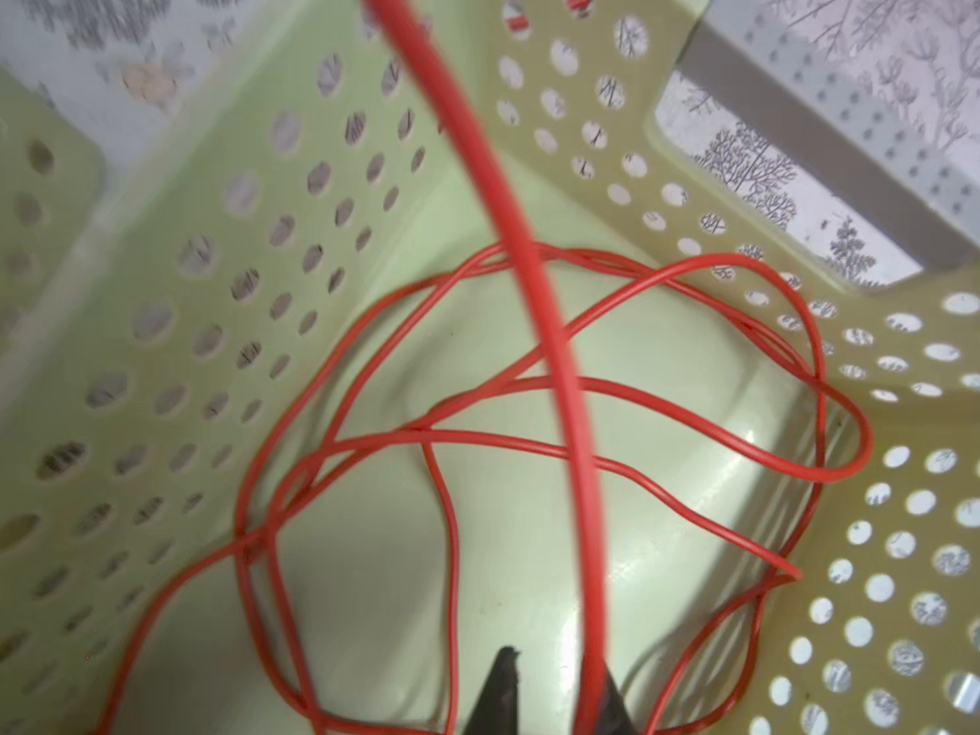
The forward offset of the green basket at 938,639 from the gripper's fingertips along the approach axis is 0.020 meters.
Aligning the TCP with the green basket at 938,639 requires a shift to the right.
